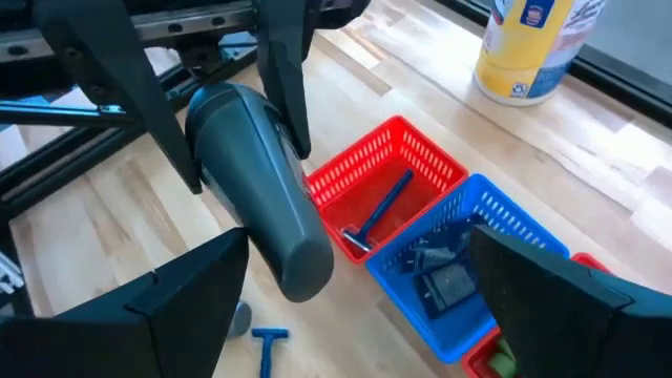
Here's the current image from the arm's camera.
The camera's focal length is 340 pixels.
Camera view: the red basket at x=439, y=159 left or right of the gripper? -> right
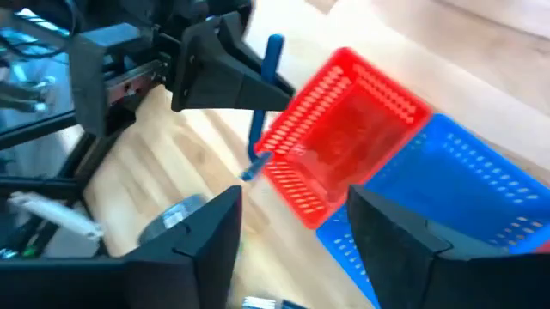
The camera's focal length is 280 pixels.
Camera view: the stick at x=268, y=69 left or right of the gripper? -> left
